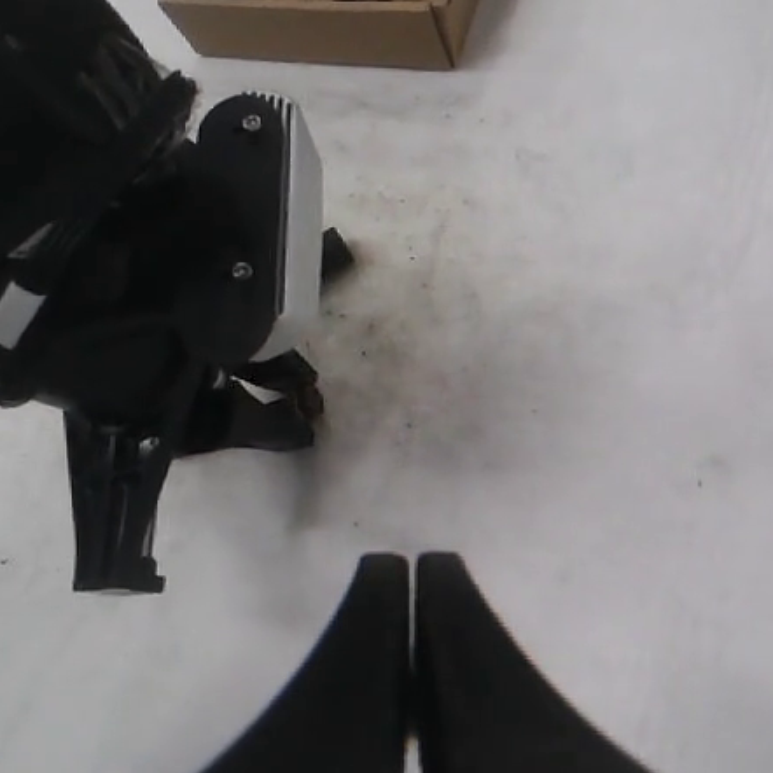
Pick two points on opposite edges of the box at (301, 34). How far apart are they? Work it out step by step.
True size ≈ 15.2 cm
Opposite edges: (182, 34), (469, 34)
Size in pixels = 469 - 182 = 287 px
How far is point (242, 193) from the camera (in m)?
0.21
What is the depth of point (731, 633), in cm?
28.6
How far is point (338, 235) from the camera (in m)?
0.38
